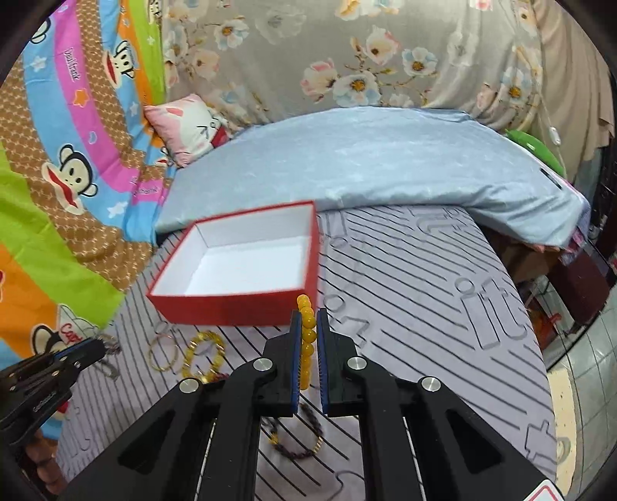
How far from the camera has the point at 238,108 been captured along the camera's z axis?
0.984 metres

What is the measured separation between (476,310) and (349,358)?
0.831ft

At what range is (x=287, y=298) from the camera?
0.242 meters

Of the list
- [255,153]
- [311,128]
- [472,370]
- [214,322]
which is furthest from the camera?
[311,128]

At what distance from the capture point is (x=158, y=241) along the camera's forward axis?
20.41 inches

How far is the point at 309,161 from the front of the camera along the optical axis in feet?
1.913

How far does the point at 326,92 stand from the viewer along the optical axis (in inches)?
36.24

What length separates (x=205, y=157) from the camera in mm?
869

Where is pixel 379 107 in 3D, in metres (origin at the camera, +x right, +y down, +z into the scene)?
(0.331, -0.728, 0.943)

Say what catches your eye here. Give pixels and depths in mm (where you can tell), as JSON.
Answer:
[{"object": "striped bedsheet", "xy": [424, 292], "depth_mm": 275}, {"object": "amber bead bracelet", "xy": [307, 339]}]

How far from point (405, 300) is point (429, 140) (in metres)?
0.620

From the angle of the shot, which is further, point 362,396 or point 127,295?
point 127,295

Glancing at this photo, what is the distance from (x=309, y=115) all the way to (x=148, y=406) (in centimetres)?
118.9

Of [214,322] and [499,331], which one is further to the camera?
[214,322]

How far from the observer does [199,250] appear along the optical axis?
0.414m

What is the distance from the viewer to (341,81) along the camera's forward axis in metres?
0.868

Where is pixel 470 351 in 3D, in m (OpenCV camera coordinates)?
(0.173, 0.100, 0.202)

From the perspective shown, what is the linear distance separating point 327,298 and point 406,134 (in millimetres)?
684
